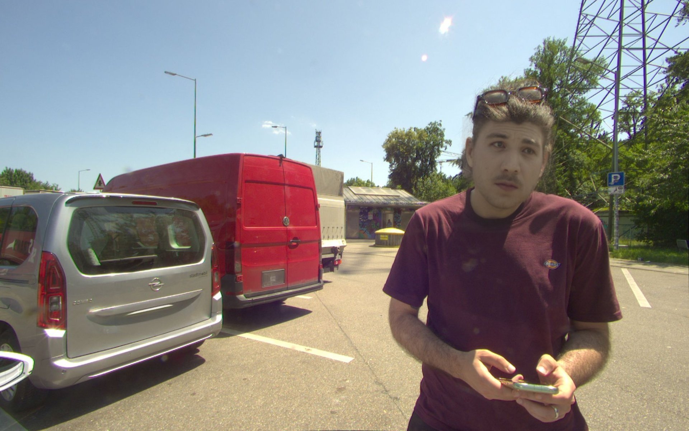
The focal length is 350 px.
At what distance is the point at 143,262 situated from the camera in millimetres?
3198

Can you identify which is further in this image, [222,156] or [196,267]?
[222,156]

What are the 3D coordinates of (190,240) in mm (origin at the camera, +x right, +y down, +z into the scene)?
(-1706, 192, 3898)

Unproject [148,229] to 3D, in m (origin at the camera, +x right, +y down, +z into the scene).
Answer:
(-1.86, 0.06, 3.33)

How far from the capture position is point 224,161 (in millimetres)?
5173

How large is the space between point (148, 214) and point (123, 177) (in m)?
4.67

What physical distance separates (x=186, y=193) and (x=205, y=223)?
1992 mm

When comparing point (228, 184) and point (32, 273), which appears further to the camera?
point (228, 184)

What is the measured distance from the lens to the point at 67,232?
2.83 metres

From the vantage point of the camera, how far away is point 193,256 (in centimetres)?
374

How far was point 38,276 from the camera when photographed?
265cm

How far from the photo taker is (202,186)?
17.8 feet

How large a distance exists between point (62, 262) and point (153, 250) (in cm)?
75

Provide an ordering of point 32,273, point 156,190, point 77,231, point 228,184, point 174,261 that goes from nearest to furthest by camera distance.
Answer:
point 32,273 → point 77,231 → point 174,261 → point 228,184 → point 156,190

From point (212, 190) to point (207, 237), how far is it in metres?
1.51

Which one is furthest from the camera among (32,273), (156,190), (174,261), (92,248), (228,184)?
(156,190)

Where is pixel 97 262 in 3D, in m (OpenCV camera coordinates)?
(-2.15, 0.33, 3.06)

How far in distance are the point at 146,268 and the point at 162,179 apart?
3.40 metres

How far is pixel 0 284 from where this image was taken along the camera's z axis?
2899 millimetres

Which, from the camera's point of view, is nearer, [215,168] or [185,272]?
[185,272]

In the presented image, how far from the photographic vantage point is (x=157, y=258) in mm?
3291

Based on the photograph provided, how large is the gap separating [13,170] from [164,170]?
280 ft

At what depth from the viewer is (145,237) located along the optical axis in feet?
11.2
